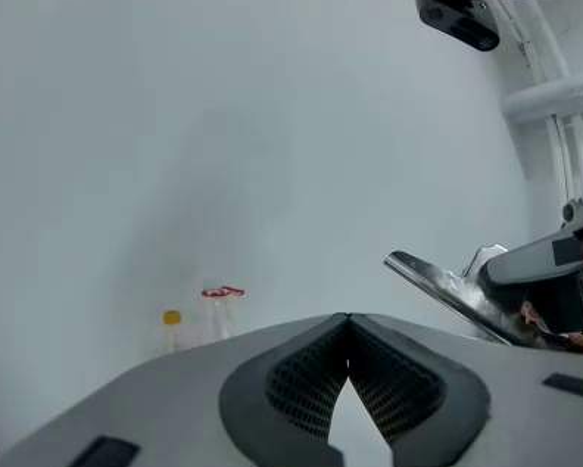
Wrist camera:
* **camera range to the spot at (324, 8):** 31.7 centimeters.
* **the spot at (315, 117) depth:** 33.5 centimeters.
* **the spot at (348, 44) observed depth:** 33.2 centimeters.
